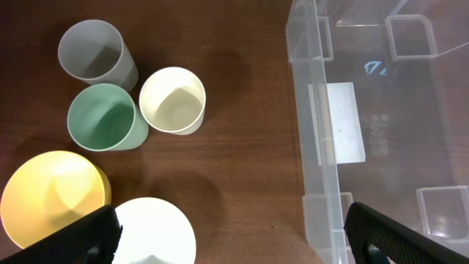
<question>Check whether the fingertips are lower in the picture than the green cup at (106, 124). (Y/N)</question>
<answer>Y.</answer>
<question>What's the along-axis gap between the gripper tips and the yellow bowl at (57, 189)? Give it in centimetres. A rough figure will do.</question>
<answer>About 19 cm.</answer>
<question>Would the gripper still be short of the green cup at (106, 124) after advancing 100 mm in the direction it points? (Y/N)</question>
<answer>Y.</answer>
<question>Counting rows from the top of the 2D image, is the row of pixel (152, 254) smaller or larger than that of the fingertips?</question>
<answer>Larger.</answer>
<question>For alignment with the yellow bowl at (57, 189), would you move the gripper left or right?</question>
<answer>Left!</answer>
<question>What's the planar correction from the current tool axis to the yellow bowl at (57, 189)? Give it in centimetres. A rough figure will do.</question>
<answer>25 cm to the left / 14 cm down.</answer>
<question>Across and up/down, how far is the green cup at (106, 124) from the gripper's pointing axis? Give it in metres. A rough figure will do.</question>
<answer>0.18 m to the left / 0.06 m down.</answer>
